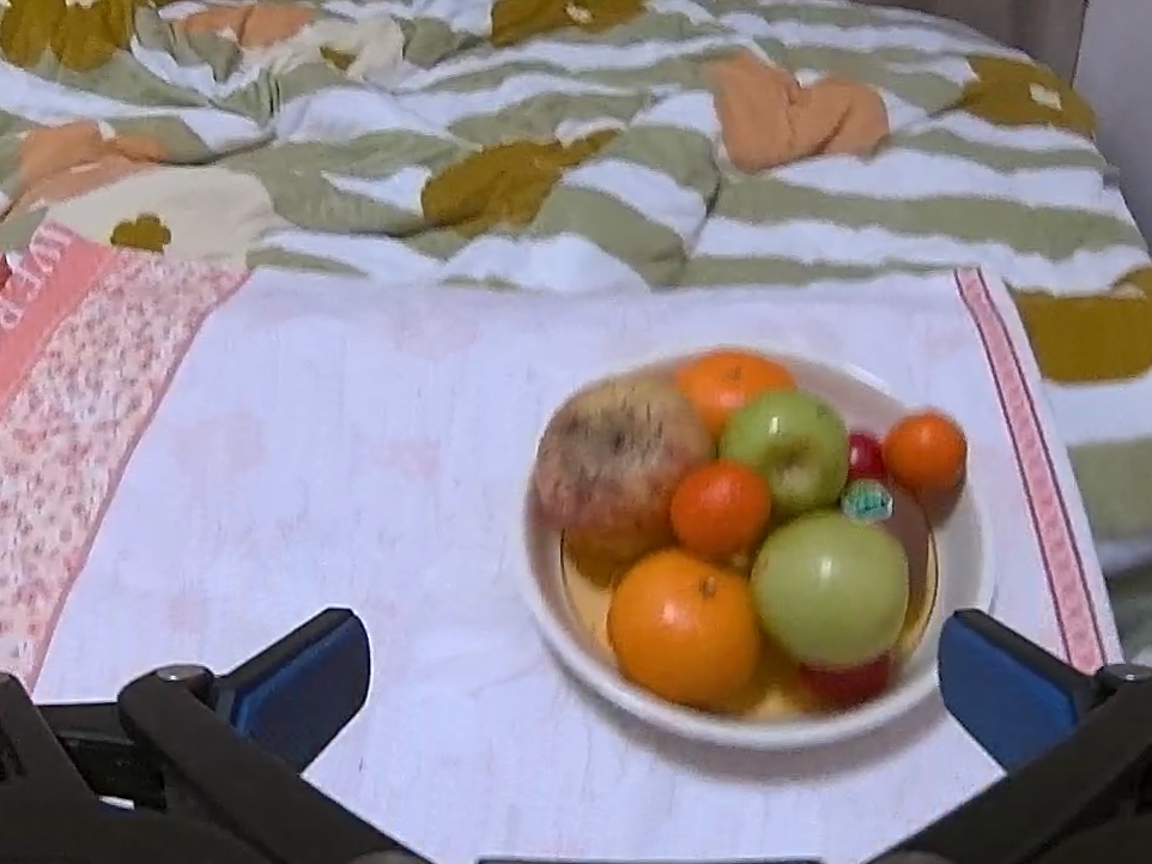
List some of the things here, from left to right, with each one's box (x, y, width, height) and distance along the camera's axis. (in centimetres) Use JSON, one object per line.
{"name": "white bowl", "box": [519, 352, 476, 398], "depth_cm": 36.8}
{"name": "orange fruit", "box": [607, 549, 155, 160], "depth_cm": 30.8}
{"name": "orange fruit", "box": [669, 460, 103, 102], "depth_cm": 31.6}
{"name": "orange fruit", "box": [674, 350, 122, 87], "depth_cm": 39.3}
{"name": "green apple", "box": [720, 389, 129, 130], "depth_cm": 33.9}
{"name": "green apple", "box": [751, 510, 159, 159], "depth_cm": 29.5}
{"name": "orange fruit", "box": [883, 411, 85, 84], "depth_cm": 36.6}

